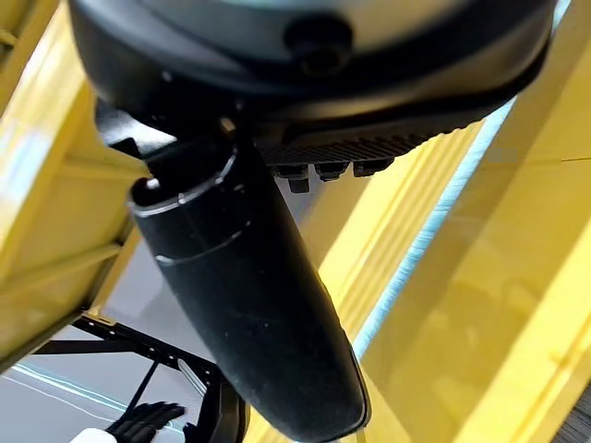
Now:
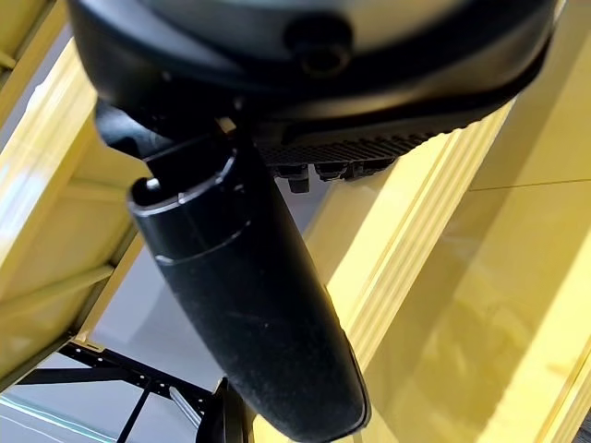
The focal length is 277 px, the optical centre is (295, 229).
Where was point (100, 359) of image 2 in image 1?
[112, 332]
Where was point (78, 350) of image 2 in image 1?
[90, 323]
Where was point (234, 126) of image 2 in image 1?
on the gripper
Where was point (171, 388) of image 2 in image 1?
[179, 360]
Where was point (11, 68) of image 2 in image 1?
[12, 46]
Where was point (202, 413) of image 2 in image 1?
[208, 383]
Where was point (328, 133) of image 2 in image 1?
on the gripper
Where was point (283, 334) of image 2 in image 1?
on the gripper
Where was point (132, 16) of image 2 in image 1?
on the gripper
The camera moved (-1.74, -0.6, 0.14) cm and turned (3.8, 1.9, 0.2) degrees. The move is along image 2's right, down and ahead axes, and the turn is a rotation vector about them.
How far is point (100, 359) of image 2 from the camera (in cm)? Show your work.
In image 1: (112, 332)
Lens distortion: small
With the camera's turn undone = (112, 332) rotated by (-3.8, -1.9, -0.2) degrees = (93, 357)
Shift in x = 93 - 100 = -7 px, too small to triangulate
Depth by eye ~ 72.4 cm
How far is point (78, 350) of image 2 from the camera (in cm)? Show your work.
In image 1: (90, 323)
Lens distortion: small
With the camera's turn undone = (90, 323) rotated by (-3.8, -1.9, -0.2) degrees = (70, 348)
Shift in x = 70 - 78 = -8 px, too small to triangulate
Depth by eye ~ 71.1 cm
